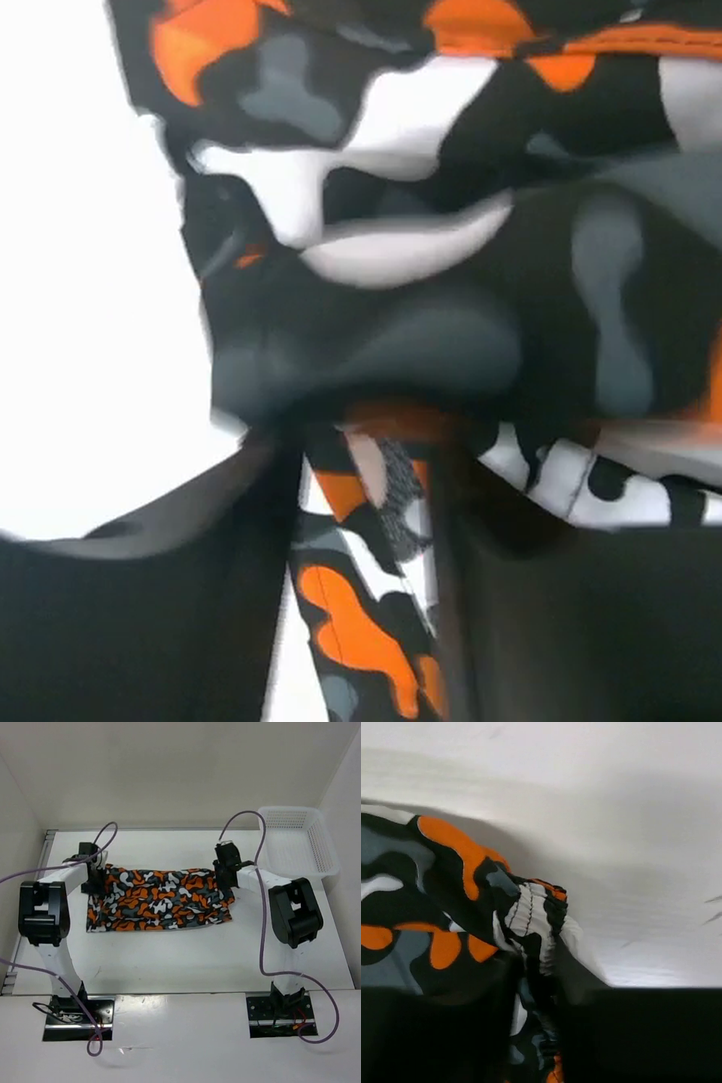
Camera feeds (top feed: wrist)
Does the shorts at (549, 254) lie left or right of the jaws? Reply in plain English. To line up with the shorts at (549, 254), the gripper must shift right.
